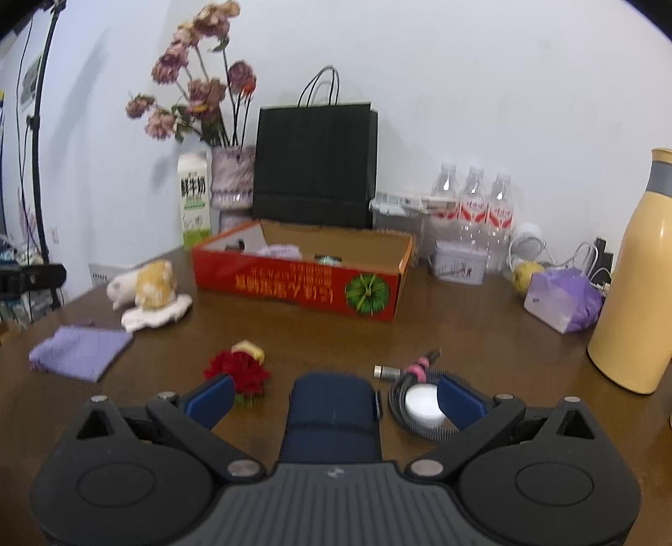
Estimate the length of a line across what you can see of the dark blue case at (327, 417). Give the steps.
Physical size: about 6.9 cm
Opposite edges: (287, 417), (379, 418)
Size in pixels = sqrt((379 - 287)^2 + (418 - 417)^2) = 92 px
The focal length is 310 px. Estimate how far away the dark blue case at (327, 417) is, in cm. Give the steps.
Depth = focal length * physical size / size in pixels = 310 * 6.9 / 92 = 23.2 cm
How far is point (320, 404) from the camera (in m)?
0.230
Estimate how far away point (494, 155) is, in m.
0.562
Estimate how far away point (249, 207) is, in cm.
65.9
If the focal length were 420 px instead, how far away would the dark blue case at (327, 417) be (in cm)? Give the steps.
Depth = focal length * physical size / size in pixels = 420 * 6.9 / 92 = 31.5 cm
